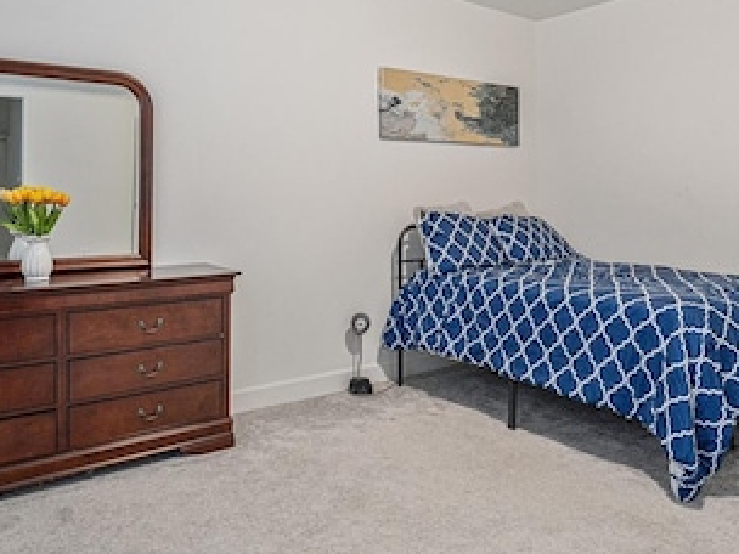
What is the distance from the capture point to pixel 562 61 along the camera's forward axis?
471 centimetres

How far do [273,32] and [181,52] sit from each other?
1.83 ft

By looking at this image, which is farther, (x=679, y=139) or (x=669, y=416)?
(x=679, y=139)

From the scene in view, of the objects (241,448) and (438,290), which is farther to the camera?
(438,290)

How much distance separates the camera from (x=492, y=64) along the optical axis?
461 cm

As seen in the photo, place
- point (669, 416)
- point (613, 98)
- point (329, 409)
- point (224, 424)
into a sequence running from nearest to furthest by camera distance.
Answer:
point (669, 416) < point (224, 424) < point (329, 409) < point (613, 98)

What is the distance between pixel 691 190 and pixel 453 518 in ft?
9.02

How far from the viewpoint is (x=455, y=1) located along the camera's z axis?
171 inches

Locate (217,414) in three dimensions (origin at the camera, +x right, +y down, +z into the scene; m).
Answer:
(-0.69, 0.61, 3.10)

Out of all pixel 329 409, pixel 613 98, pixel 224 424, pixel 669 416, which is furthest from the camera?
pixel 613 98

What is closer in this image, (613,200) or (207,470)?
(207,470)

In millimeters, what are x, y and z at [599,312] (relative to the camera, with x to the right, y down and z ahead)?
(1033, 147, 2885)

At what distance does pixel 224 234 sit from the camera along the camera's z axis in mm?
3539

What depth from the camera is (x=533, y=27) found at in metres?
4.86

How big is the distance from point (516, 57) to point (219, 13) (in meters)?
2.39

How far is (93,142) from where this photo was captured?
3.08 metres

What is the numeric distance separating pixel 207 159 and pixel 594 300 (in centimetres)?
208

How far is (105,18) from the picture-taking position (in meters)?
3.08

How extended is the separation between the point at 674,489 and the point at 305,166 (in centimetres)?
247

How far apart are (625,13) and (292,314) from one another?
302 centimetres

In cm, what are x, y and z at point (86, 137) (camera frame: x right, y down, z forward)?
(-132, -67, 306)

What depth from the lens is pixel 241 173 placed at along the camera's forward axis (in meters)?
3.56

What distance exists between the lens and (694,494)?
2.47 m
